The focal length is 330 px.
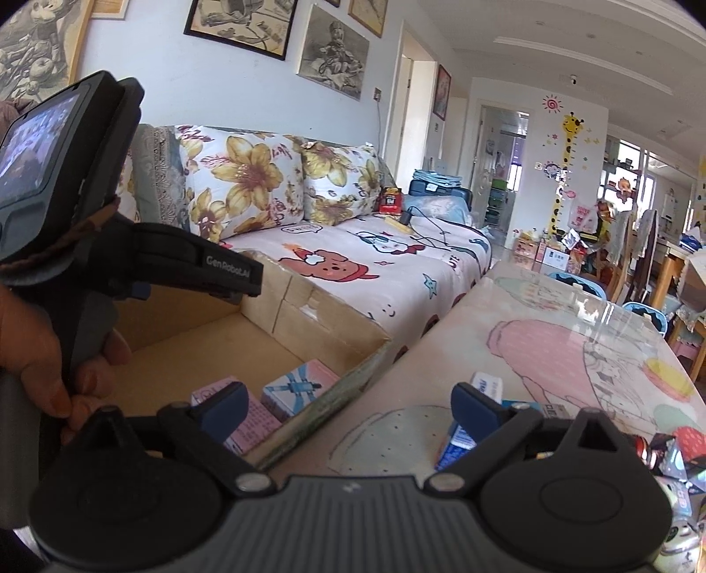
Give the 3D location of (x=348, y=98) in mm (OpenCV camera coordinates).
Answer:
(-15, -1169, 1539)

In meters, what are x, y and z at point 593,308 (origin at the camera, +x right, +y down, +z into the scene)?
(0.603, -0.007, 0.663)

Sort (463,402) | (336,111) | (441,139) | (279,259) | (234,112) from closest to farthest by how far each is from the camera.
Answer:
(463,402) < (279,259) < (234,112) < (336,111) < (441,139)

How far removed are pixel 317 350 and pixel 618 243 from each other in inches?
103.66

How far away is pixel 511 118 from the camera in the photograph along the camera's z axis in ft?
11.301

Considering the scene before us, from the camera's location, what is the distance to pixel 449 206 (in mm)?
1707

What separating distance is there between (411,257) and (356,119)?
1.117 m

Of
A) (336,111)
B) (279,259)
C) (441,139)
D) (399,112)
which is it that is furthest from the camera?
(441,139)

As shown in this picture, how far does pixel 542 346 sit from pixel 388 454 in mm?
337

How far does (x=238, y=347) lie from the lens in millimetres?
358

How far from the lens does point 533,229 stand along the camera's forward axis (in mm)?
3410

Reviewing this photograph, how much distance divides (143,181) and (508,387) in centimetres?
97.7

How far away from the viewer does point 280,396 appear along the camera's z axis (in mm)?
246

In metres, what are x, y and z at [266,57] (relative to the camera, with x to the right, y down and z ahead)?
(-0.347, -1.040, 1.024)

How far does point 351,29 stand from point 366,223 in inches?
44.65

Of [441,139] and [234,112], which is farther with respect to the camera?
[441,139]

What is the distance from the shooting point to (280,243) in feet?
3.146

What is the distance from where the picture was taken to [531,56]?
2.096 m

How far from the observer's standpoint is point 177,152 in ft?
2.650

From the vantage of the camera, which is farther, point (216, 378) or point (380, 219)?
point (380, 219)

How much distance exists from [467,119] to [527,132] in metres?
0.761

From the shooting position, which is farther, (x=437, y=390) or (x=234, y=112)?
(x=234, y=112)

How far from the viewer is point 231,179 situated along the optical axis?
82.1 centimetres
